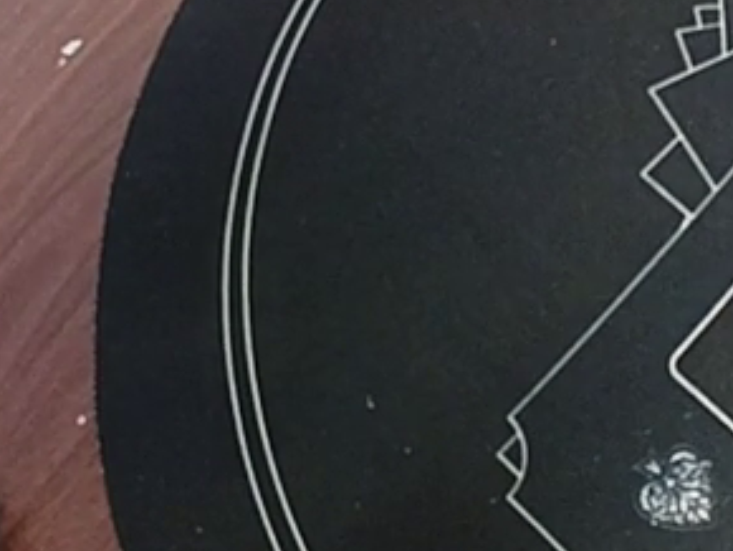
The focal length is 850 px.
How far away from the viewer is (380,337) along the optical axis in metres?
0.22

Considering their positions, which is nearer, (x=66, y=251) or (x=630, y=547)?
(x=630, y=547)

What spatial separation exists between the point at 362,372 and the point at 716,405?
0.09 m

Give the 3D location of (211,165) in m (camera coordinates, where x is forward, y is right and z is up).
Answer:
(0.259, -0.048, 0.034)

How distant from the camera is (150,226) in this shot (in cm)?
25.9

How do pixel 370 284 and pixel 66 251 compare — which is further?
pixel 66 251

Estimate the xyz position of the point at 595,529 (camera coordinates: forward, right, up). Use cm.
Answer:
(19.2, 5.5, -6.0)

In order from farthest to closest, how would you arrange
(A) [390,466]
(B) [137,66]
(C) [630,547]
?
(B) [137,66] → (A) [390,466] → (C) [630,547]

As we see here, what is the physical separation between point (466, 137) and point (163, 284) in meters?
0.10

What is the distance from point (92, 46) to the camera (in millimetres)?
297

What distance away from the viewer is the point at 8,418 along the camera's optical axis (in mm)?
256

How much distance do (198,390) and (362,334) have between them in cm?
5.0

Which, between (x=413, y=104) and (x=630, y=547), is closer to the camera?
(x=630, y=547)

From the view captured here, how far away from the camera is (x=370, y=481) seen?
21.3 cm

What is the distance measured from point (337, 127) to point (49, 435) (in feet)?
0.43

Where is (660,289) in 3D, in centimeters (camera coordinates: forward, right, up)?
(20.6, 7.4, -0.3)

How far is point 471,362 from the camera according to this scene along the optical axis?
0.705ft

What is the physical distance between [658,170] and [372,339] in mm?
88

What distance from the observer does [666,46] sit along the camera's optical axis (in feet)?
0.74

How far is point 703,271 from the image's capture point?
20.3cm

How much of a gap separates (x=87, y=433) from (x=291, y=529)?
7.4 cm

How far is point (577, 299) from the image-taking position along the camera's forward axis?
0.21m

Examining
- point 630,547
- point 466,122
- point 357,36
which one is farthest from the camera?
point 357,36
